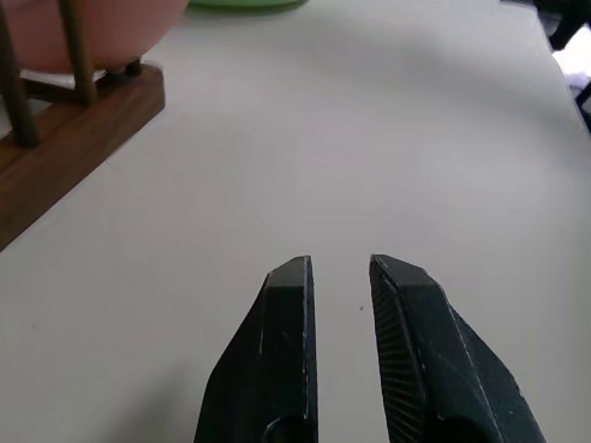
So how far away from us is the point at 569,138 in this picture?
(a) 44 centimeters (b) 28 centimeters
b
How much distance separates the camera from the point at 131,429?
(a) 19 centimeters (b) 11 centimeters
b
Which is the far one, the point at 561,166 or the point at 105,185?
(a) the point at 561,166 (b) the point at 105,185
a
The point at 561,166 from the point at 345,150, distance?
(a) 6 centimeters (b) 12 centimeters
b
